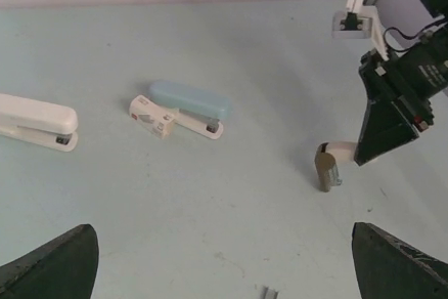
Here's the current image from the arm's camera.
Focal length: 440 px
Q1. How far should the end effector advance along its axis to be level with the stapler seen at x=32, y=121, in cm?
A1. That'd be 26.1 cm.

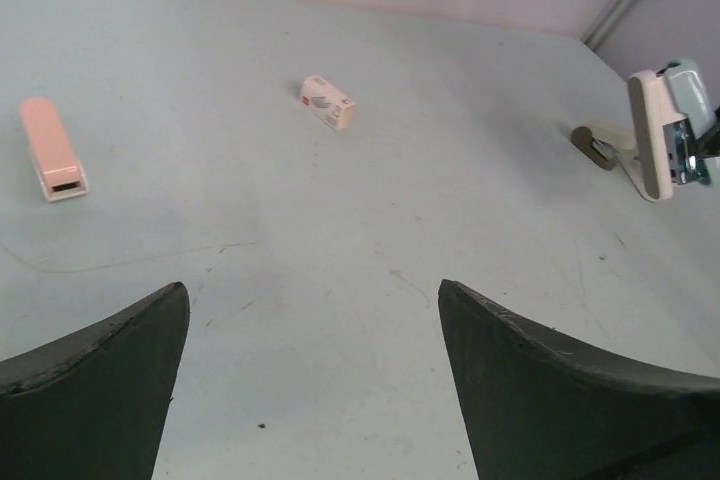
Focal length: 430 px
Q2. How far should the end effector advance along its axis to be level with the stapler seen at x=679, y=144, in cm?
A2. That'd be 18.9 cm.

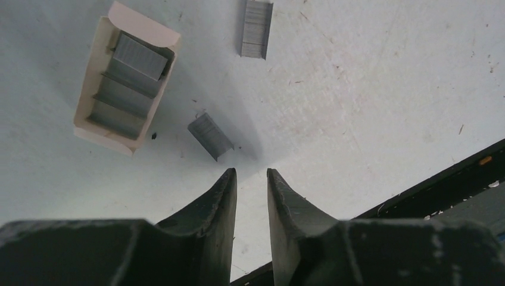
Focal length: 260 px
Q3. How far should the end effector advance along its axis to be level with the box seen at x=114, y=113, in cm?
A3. That'd be 1.3 cm.

